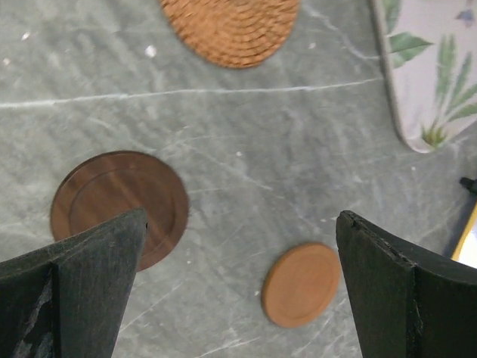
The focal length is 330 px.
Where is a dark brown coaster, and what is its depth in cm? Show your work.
Location: (123, 180)
Edge pixels: (62, 183), (184, 227)
Span in pixels = √((184 − 62)² + (227 − 183)²) = 130 px
True span ≈ 8.8 cm
Depth = focal length × true span / span in pixels = 330 × 8.8 / 130 = 22.3 cm
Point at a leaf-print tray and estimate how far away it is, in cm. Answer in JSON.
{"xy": [455, 73], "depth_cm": 35.4}
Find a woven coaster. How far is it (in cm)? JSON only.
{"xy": [234, 26], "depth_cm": 23.2}
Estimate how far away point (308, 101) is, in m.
0.281
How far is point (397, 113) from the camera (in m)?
0.327
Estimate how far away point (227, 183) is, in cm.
26.4
